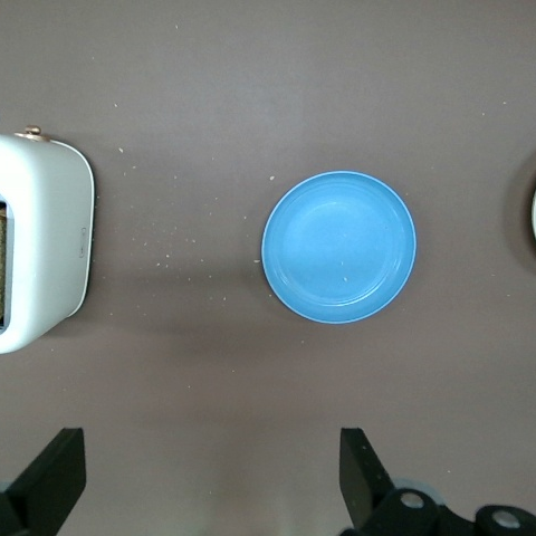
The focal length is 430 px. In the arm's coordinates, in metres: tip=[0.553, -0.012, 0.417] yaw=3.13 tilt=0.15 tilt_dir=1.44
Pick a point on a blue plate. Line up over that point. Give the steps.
Blue plate: at (341, 237)
Going straight down, the gripper lands at: (239, 242)
Error right in the picture ~ 0.135 m
Error up in the picture ~ 0.006 m
Picture right, in the arm's axes = (cos(yaw), sin(yaw)) = (cos(3.13), sin(3.13)) = (-1.000, 0.012)
Picture up, in the arm's axes = (-sin(yaw), cos(yaw)) = (-0.012, -1.000)
Move = error right * picture right + error up * picture up = 0.135 * (-1.000, 0.012) + 0.006 * (-0.012, -1.000) = (-0.135, -0.004) m
New position = tip + move = (0.553, -0.012) + (-0.135, -0.004) = (0.418, -0.016) m
Distance to move = sqrt((-0.135)**2 + (-0.004)**2) = 0.135 m
Lined up already (within 0.02 m)? 0.135 >= 0.02, so no
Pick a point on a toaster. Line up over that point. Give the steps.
Toaster: at (28, 173)
Going straight down, the gripper lands at: (239, 242)
Error right in the picture ~ -0.192 m
Error up in the picture ~ 0.098 m
Picture right, in the arm's axes = (cos(yaw), sin(yaw)) = (cos(3.13), sin(3.13)) = (-1.000, 0.012)
Picture up, in the arm's axes = (-sin(yaw), cos(yaw)) = (-0.012, -1.000)
Move = error right * picture right + error up * picture up = -0.192 * (-1.000, 0.012) + 0.098 * (-0.012, -1.000) = (0.191, -0.100) m
New position = tip + move = (0.553, -0.012) + (0.191, -0.100) = (0.744, -0.112) m
Distance to move = sqrt(0.191**2 + (-0.100)**2) = 0.216 m
Lined up already (within 0.02 m)? 0.216 >= 0.02, so no
